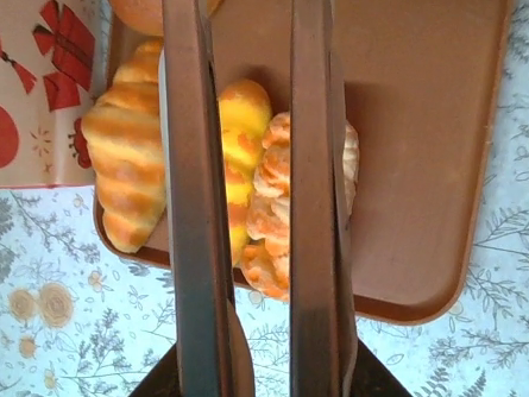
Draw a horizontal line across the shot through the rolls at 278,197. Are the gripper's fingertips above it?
No.
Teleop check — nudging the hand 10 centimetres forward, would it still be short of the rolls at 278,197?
Yes.
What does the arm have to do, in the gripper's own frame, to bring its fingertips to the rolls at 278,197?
The hand-frame displacement from the fingertips to the rolls at 278,197 is 1.0 centimetres to the right, 4.7 centimetres down and 16.8 centimetres forward.
